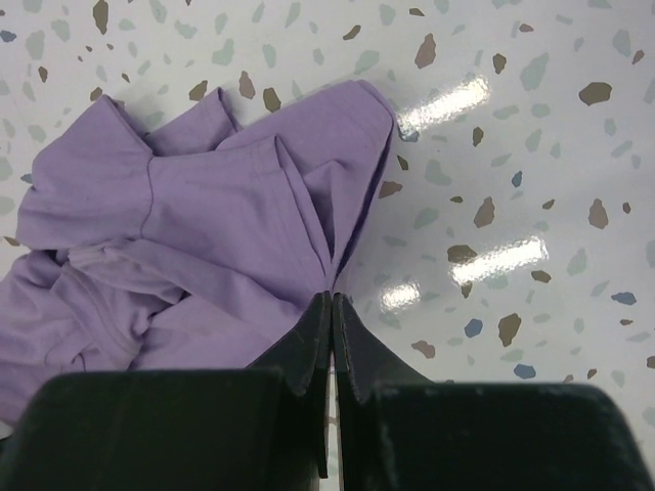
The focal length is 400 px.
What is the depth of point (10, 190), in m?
0.364
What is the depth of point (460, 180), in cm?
28.7
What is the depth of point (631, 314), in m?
0.282
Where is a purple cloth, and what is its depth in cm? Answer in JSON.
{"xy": [185, 240], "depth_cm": 30.7}
